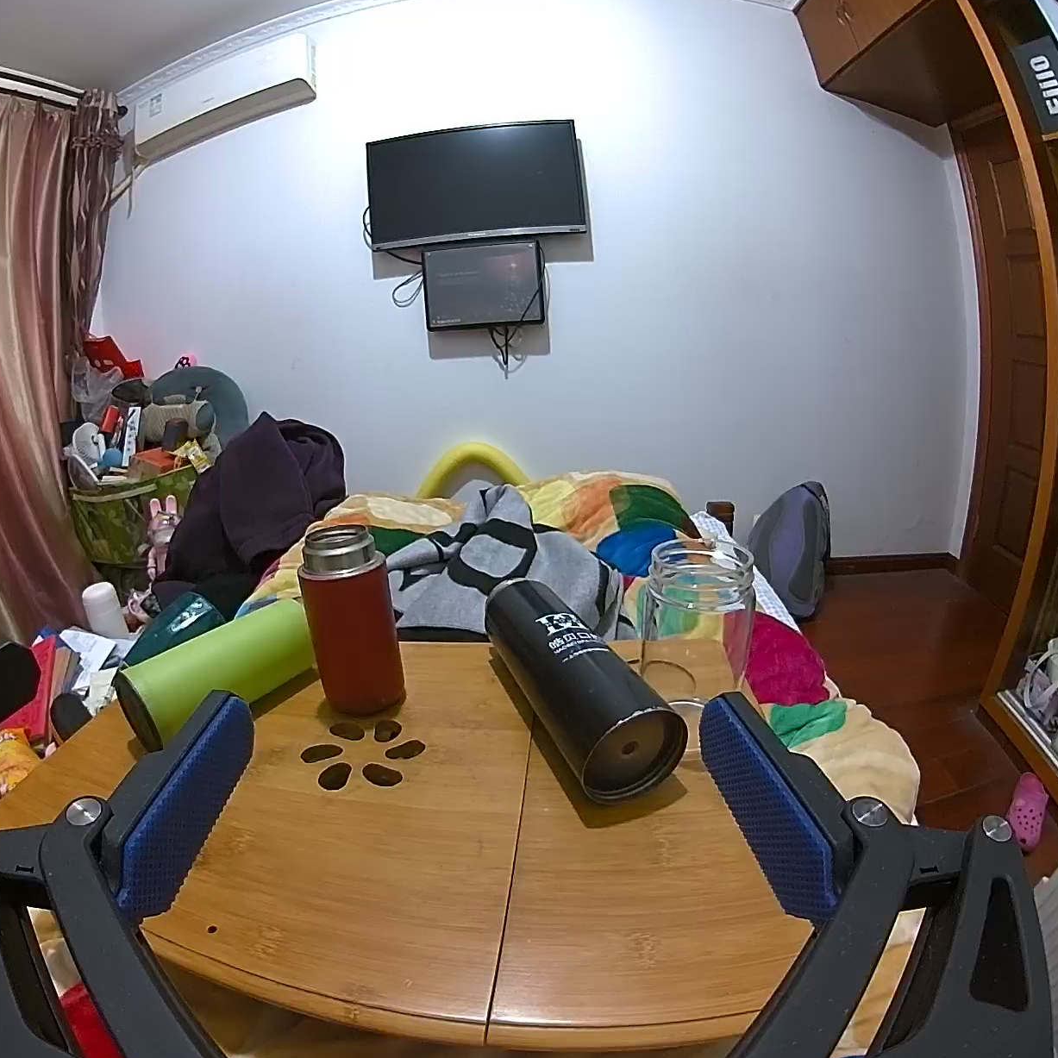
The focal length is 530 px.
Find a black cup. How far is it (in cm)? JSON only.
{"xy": [588, 692], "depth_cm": 27.6}
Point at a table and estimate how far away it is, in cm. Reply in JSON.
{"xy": [397, 881], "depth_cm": 22.3}
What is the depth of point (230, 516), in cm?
105.1
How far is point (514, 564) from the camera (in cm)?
69.3
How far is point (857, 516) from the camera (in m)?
1.785
